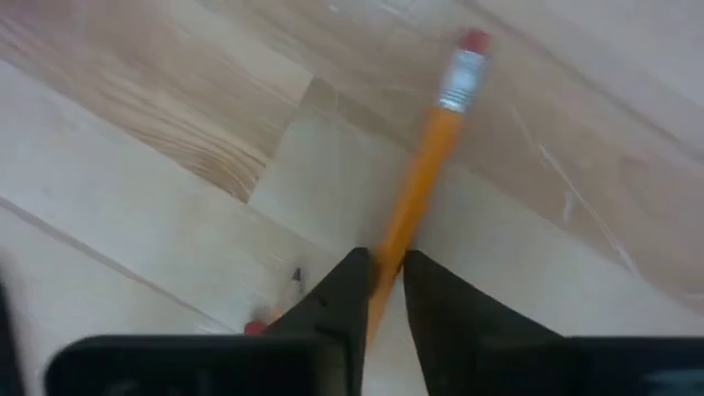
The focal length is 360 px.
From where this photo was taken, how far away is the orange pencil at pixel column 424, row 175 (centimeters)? Maybe 8.9 centimeters.
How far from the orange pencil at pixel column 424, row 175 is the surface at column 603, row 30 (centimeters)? My estimate is 5.0 centimeters.
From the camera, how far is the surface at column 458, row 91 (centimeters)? Somewhere near 8.3 centimeters.
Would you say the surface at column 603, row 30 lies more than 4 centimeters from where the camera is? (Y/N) Y
